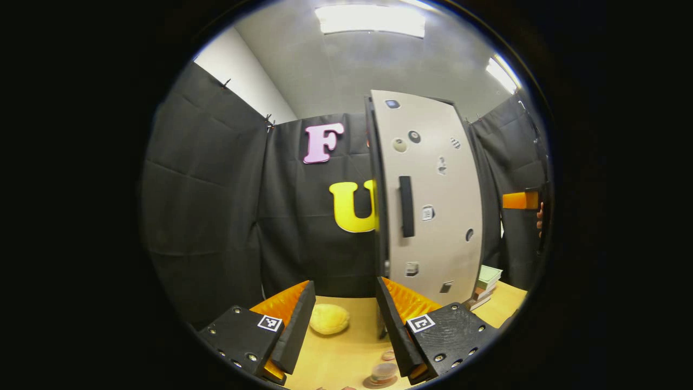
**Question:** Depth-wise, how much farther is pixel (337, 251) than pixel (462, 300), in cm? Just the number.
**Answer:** 53.4

